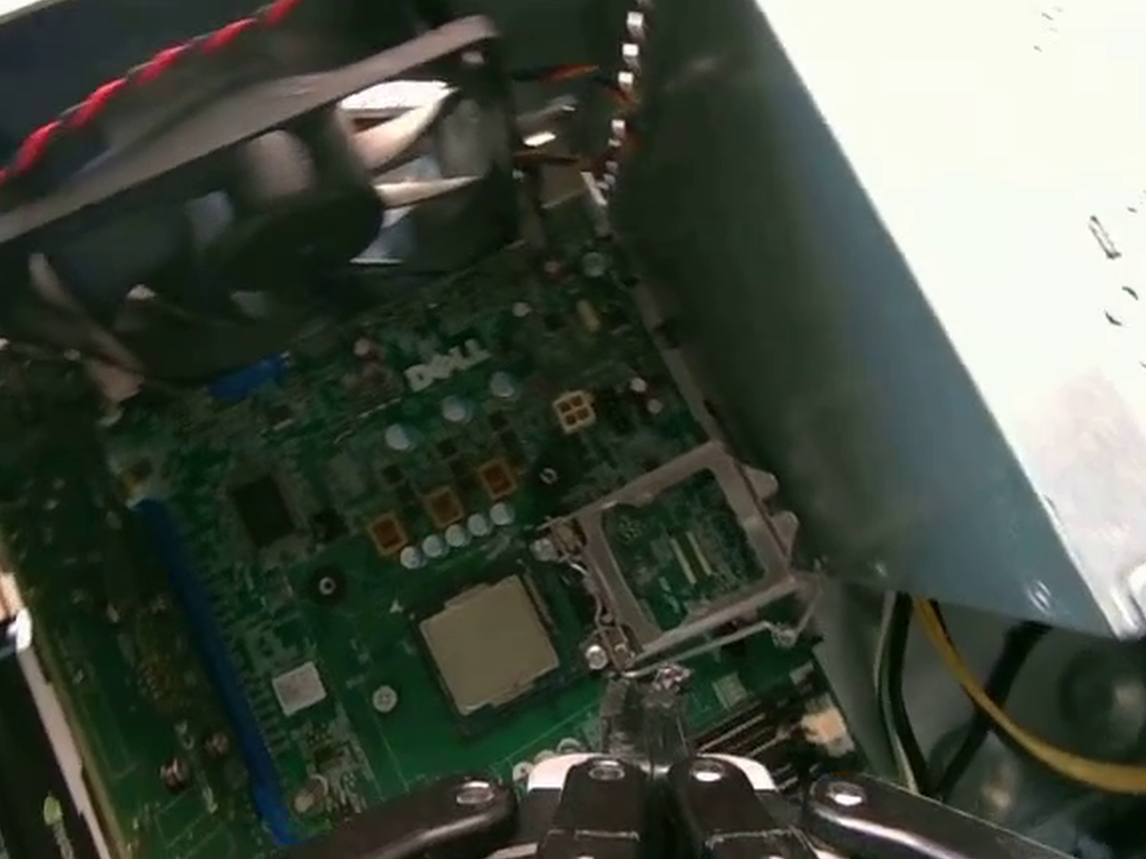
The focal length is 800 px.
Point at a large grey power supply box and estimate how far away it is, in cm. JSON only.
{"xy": [924, 191], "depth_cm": 11.9}
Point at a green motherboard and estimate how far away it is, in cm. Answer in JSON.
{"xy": [363, 491], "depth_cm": 24.6}
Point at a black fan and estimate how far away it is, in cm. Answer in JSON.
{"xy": [225, 235], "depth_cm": 14.2}
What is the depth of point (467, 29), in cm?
11.7
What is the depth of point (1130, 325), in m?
0.117
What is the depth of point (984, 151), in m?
0.121
